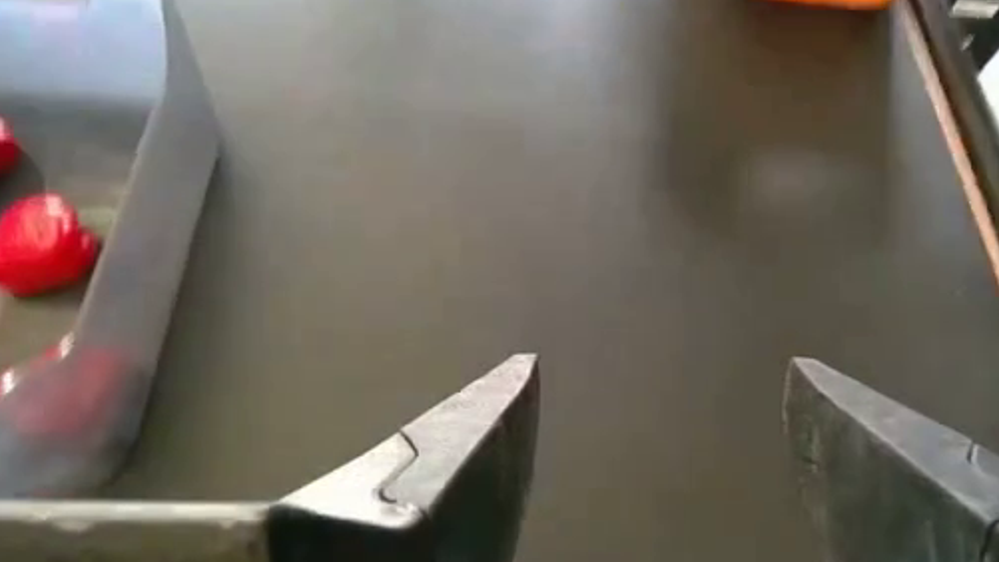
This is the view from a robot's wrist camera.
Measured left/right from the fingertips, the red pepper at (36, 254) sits 212 millimeters left.
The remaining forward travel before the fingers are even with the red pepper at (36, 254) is 122 millimeters.
